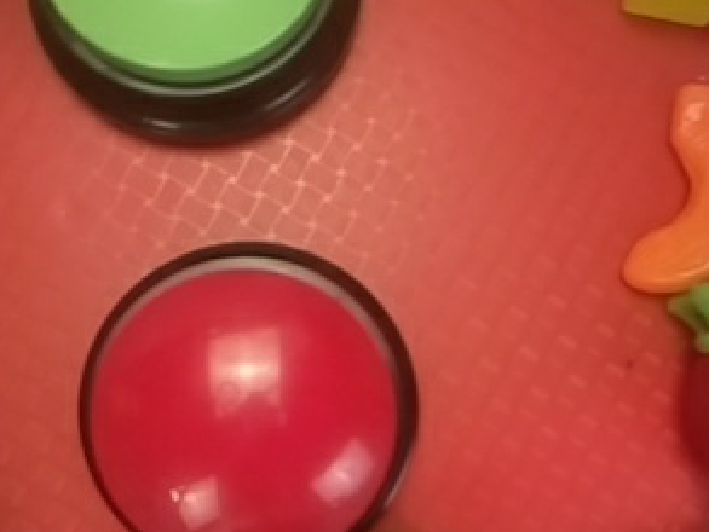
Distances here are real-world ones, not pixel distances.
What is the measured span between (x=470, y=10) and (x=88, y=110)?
0.355ft

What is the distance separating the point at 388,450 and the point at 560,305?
7.0 centimetres

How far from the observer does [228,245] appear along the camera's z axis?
0.21 metres

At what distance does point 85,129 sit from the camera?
22.0 centimetres

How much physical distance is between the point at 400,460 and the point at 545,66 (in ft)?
0.39

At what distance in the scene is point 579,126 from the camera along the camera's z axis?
0.748 feet

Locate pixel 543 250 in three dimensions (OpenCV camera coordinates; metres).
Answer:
(0.052, -0.005, 0.223)

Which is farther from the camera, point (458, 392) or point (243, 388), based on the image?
point (458, 392)

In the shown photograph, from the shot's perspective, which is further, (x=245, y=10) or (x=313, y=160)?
(x=313, y=160)

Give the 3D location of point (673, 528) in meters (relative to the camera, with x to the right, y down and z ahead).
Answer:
(0.091, 0.074, 0.217)

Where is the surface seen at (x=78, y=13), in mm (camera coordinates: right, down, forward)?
(-64, -58, 192)

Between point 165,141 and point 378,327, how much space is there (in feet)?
0.25

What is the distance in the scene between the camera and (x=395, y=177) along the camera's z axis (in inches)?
8.78

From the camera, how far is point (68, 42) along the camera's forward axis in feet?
0.66

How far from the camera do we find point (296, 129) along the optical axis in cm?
22.3

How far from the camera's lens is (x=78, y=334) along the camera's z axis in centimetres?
21.4

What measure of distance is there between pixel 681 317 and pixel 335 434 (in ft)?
0.35

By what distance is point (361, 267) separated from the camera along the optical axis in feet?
0.72

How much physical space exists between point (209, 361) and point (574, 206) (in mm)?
112

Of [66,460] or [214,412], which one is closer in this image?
[214,412]

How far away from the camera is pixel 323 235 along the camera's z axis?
0.22 m
